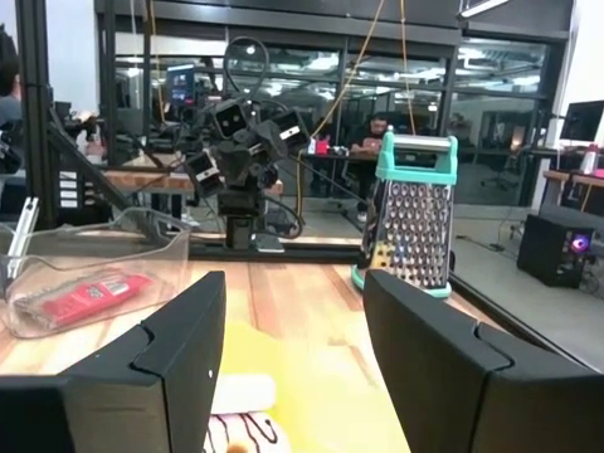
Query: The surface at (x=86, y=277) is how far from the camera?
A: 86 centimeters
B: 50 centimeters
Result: B
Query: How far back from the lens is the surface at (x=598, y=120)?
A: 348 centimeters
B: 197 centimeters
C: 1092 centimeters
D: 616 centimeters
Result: A
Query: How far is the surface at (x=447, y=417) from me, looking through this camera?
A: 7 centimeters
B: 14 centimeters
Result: A
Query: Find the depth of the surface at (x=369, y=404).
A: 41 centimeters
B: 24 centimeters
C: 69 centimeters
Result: A
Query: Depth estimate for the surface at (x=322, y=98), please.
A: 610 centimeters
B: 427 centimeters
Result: B
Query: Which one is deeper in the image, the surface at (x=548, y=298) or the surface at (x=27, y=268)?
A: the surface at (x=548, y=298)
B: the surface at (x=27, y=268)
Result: A
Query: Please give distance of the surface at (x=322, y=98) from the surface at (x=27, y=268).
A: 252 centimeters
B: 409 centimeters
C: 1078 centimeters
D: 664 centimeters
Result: B
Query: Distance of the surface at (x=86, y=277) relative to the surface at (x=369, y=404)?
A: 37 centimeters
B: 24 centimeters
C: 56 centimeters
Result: A
